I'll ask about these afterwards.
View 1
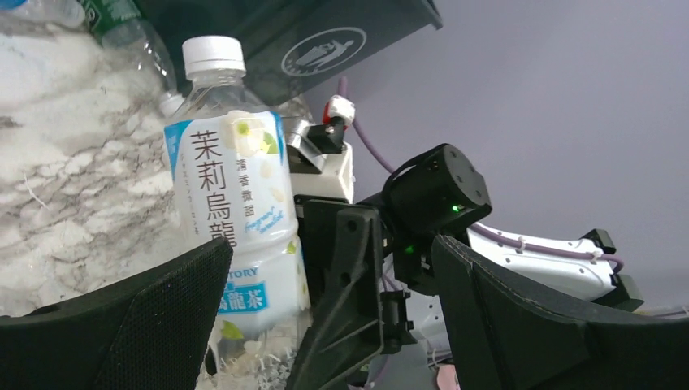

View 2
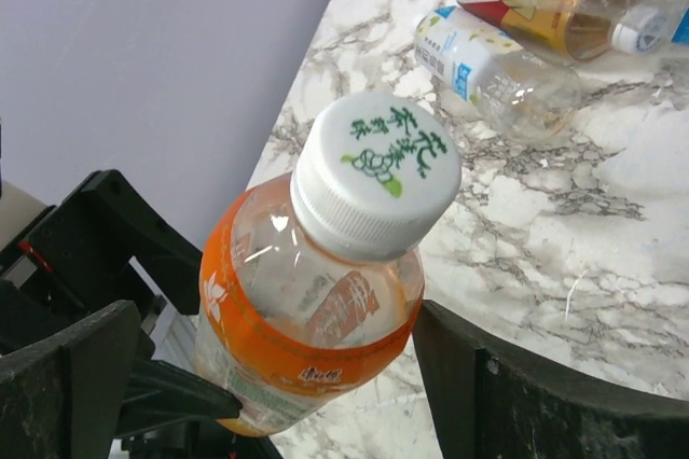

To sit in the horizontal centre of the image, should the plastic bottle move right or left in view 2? Left.
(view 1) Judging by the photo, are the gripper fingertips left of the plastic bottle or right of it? Right.
